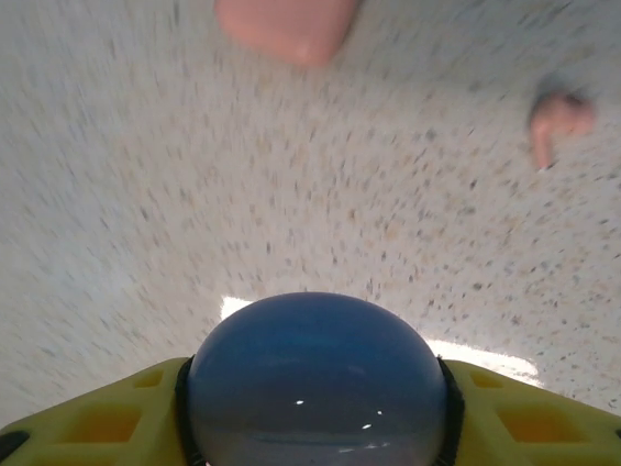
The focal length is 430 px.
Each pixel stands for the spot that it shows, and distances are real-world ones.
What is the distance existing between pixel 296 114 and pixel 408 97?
5.3cm

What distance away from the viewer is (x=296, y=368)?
0.073 metres

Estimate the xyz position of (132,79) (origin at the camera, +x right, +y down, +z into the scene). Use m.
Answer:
(-0.092, -0.079, 0.221)

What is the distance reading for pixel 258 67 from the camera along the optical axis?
0.204 metres

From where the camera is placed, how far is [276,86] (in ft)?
0.668

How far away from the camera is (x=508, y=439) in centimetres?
6.0

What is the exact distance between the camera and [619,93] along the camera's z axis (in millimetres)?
171

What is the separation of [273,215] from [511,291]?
0.120 m

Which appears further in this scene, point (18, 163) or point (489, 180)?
point (18, 163)

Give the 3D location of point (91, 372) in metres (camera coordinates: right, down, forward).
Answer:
(-0.138, 0.088, 0.271)

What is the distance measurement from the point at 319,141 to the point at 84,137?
132mm

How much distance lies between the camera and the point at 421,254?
0.205 meters

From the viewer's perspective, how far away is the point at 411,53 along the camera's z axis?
0.186 metres

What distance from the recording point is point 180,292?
0.795 ft

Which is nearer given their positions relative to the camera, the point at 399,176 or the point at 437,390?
the point at 437,390

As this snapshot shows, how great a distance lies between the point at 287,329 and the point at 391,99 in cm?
14.6

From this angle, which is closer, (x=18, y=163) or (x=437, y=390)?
(x=437, y=390)

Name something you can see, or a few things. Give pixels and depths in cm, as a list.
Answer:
- rounded lilac case (317, 380): 7.3 cm
